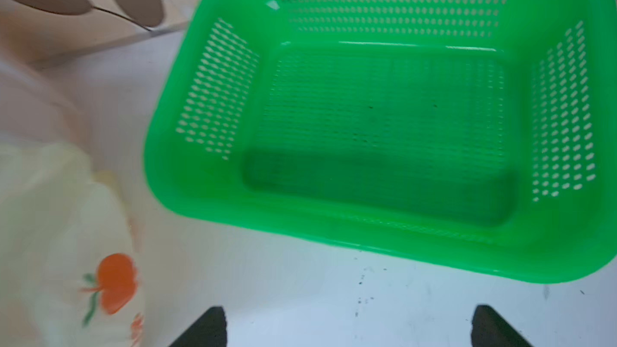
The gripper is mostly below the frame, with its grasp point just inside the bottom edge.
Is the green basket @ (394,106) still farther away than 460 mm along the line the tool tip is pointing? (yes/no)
no
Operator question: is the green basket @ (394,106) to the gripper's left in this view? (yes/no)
no
